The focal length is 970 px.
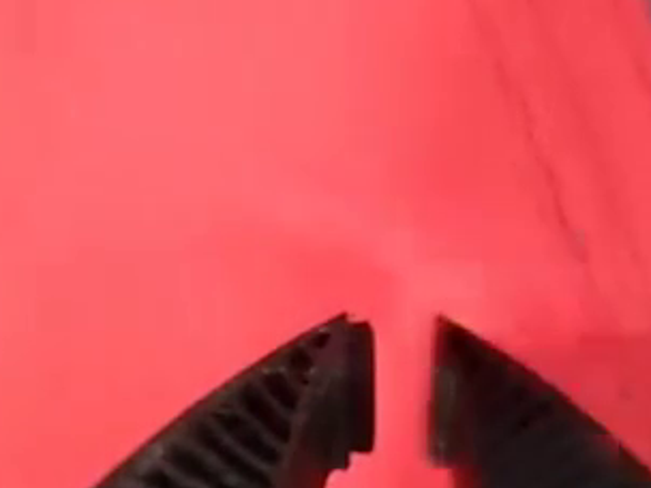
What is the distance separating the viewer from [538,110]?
0.497 ft

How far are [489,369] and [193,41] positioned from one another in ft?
0.24

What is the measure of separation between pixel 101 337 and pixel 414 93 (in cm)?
6.7

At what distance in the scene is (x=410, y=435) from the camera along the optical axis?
16.1 cm

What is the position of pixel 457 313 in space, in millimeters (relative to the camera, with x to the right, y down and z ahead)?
(22, 11, 158)

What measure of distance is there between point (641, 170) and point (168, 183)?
0.253ft

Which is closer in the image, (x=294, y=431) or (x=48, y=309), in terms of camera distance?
(x=294, y=431)

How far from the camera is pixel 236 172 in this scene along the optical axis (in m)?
0.16

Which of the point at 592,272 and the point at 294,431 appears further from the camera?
the point at 592,272

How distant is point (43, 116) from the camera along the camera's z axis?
0.541ft

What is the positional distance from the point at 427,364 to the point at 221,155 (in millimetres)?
48

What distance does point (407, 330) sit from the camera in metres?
0.16

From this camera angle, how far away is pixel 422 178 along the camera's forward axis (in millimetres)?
157

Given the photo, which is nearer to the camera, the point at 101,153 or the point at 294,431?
the point at 294,431

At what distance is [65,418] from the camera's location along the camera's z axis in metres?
0.18

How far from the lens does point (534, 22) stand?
0.15 m

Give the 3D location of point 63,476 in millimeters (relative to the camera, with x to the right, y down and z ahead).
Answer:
(-46, 41, 179)

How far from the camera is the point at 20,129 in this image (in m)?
0.17

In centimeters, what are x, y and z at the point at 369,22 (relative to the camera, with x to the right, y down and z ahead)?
(0.7, -3.5, 15.3)

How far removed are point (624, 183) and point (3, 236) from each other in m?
0.10
